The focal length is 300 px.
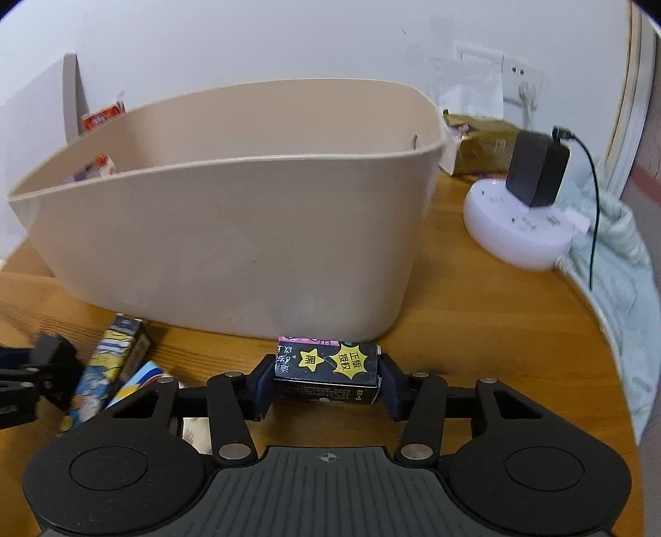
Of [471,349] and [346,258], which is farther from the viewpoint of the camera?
[471,349]

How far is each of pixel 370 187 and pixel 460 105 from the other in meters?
0.352

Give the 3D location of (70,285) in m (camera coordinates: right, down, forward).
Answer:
(-0.196, -0.004, 0.177)

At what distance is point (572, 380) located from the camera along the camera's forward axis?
5.79 inches

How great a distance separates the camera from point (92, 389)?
13.1cm

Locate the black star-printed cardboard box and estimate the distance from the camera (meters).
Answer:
(328, 368), 0.124 meters

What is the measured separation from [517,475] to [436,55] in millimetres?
561

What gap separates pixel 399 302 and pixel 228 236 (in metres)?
0.092

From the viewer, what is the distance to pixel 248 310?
5.74 inches

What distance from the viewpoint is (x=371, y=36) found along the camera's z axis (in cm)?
37.1

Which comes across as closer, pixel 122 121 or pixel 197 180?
pixel 197 180

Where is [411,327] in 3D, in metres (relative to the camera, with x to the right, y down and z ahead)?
(0.053, 0.023, 0.185)

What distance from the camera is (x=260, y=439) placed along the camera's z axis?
139 mm

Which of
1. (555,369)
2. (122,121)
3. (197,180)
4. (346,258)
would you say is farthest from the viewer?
(122,121)

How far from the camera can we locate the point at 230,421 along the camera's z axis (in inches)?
2.72

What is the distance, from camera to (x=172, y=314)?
16.3cm

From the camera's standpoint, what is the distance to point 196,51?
0.398 metres

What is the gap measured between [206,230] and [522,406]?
120mm
